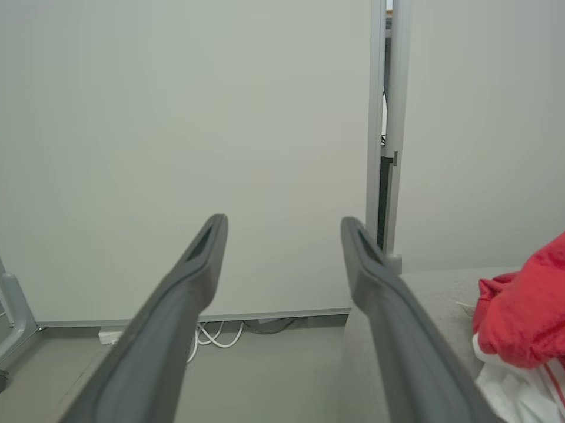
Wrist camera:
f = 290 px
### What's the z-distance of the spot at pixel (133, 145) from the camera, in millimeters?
I'd say 638 millimeters.

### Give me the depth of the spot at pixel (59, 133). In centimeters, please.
63.0 centimeters.

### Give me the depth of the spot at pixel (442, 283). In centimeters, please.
Roughly 41.5 centimeters.

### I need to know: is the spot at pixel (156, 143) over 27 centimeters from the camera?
Yes

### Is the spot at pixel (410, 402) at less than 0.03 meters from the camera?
No

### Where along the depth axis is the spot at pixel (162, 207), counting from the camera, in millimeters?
That's 687 millimeters.

